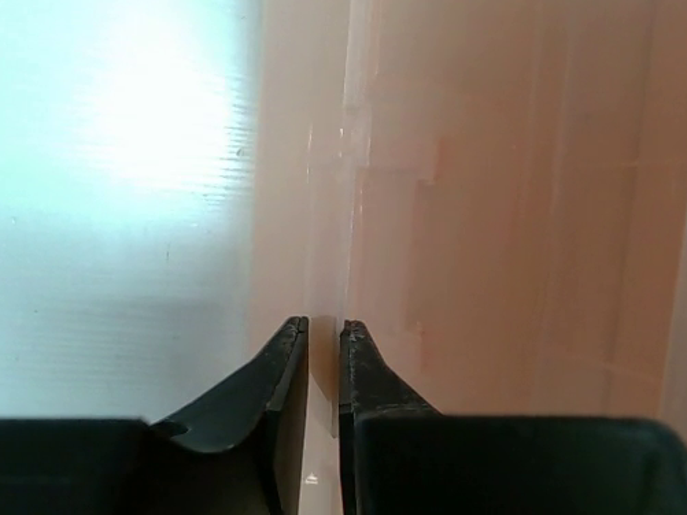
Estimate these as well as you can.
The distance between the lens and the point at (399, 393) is 91 millimeters.
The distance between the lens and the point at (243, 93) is 280 millimeters.
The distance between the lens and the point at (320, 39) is 287 millimeters.
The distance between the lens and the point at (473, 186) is 331 millimeters.
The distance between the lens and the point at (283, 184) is 291 millimeters.
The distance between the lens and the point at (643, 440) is 33 millimeters.
